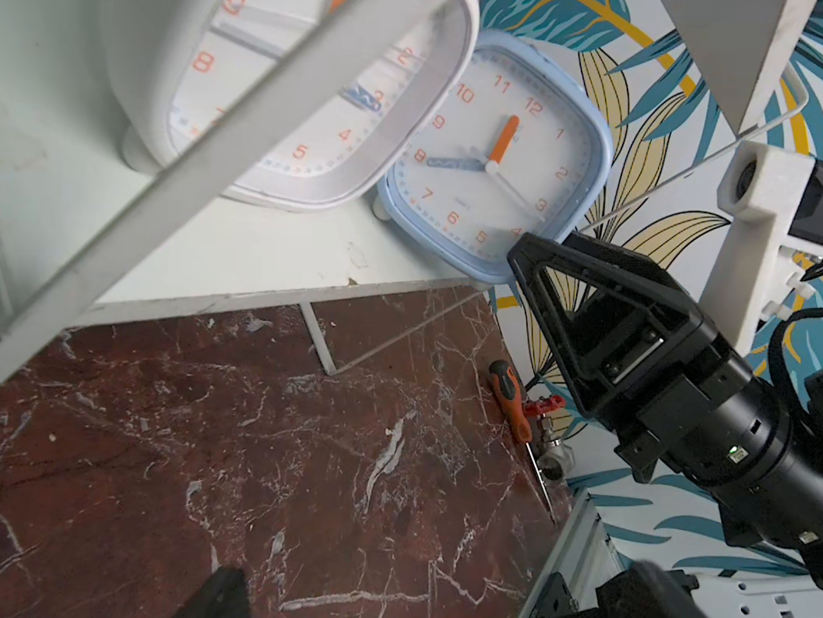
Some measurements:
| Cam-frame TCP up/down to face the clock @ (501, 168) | up |
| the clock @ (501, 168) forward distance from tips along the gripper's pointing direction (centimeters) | 17 |
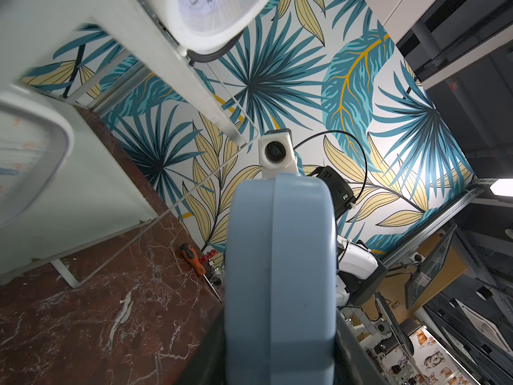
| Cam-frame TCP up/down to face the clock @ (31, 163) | up |
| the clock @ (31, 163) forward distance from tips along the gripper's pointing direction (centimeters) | 7 |
